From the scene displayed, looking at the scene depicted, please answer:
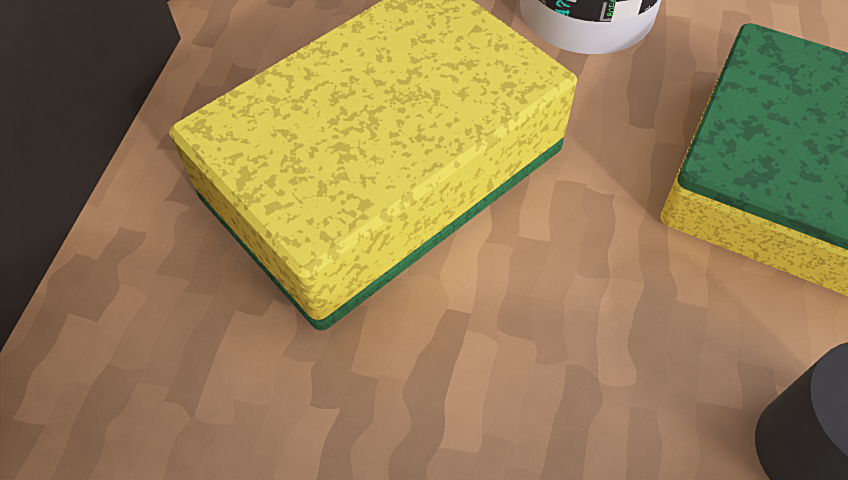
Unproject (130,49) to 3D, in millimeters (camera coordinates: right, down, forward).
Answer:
(-97, -63, 246)

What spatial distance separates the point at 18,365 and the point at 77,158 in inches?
2.52

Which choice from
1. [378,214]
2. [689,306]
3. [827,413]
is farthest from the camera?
[689,306]

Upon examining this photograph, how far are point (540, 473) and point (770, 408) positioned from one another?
0.201ft

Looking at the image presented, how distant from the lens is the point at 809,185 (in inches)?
8.09

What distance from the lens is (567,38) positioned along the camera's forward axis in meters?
0.266

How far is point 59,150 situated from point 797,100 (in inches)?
8.65

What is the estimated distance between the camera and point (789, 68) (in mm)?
229

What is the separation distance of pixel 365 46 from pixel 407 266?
0.223 feet

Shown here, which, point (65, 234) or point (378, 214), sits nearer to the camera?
point (378, 214)

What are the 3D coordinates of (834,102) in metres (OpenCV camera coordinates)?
(0.122, -0.041, 0.221)

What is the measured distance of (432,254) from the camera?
0.226 meters

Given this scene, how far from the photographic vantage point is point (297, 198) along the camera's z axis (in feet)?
0.644

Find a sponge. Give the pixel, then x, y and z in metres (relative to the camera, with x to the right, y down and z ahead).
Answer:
(374,145), at (-0.014, -0.026, 0.205)

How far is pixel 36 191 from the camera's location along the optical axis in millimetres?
213

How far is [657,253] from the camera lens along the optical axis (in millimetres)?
225

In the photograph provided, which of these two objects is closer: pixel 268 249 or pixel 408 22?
pixel 268 249

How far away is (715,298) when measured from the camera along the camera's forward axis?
0.217 meters
